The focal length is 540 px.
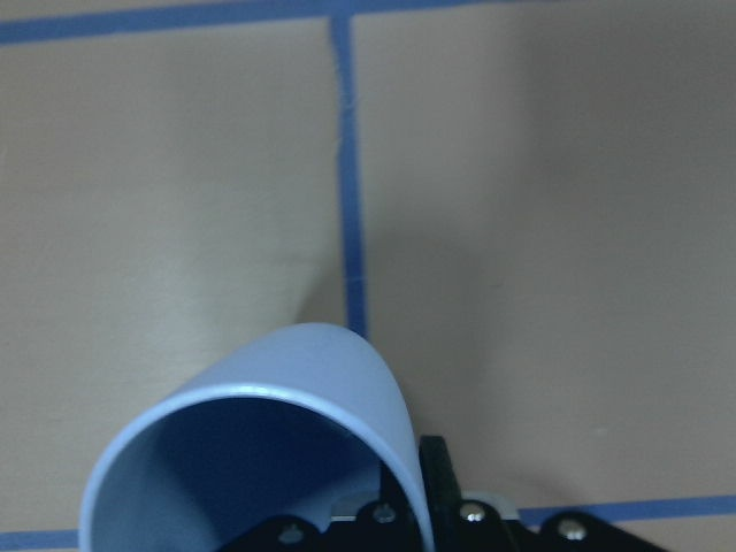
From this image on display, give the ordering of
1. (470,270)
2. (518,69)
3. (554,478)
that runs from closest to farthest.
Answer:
(518,69) → (470,270) → (554,478)

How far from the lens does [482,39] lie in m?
0.224

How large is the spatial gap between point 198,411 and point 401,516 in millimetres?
100

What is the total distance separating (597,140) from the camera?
232mm

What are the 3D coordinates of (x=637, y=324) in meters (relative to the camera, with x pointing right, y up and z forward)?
(0.121, -0.023, 0.249)

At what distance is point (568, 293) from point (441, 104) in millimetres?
103

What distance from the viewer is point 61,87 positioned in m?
0.234

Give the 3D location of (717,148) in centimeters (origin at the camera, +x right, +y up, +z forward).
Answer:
(14.6, 5.4, 23.1)

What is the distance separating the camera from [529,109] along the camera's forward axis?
230 mm

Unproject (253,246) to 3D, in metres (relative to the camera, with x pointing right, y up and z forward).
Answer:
(-0.057, 0.013, 0.247)

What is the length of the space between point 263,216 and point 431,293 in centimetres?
8.4

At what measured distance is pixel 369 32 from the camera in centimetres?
22.6

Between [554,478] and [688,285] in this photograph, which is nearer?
[688,285]

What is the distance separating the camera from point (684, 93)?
22.6 centimetres

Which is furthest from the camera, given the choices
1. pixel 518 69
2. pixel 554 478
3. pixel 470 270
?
pixel 554 478

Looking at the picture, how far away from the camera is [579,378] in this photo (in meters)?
0.256

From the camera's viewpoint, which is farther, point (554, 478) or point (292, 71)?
point (554, 478)

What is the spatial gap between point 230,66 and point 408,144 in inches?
3.28

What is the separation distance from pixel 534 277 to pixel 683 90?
0.100m

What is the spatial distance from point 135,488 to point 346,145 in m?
0.155

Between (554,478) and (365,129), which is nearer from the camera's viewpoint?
(365,129)

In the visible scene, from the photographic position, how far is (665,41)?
0.728 feet

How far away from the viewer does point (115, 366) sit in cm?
26.1
